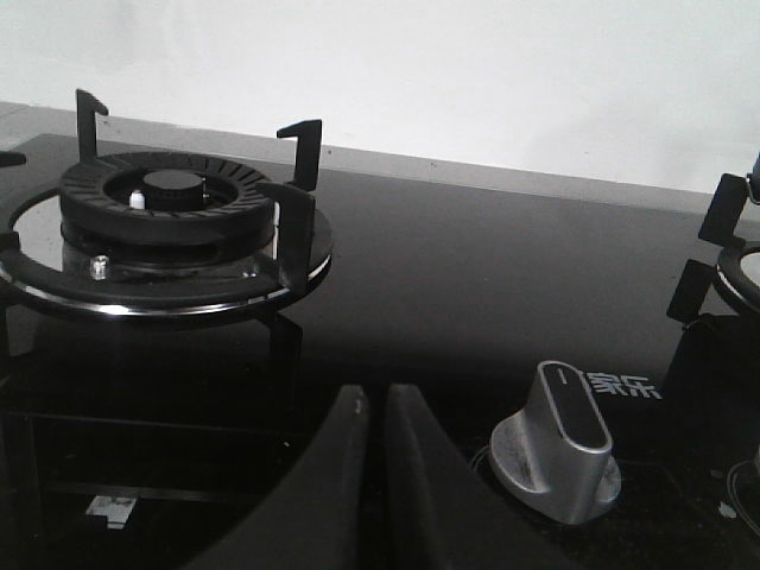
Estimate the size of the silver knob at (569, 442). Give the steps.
True size ~ 3.8 cm
Edges: (527, 505), (596, 404)
Size in pixels = sqrt((596 - 527)**2 + (505 - 404)**2) = 122 px
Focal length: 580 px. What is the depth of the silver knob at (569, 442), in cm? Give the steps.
Depth = focal length * true size / size in pixels = 580 * 3.8 / 122 = 18.1 cm
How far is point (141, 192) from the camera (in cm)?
31.0
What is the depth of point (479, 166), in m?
0.590
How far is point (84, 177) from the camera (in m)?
0.311
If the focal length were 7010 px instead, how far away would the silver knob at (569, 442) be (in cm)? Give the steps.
Depth = focal length * true size / size in pixels = 7010 * 3.8 / 122 = 218.3 cm
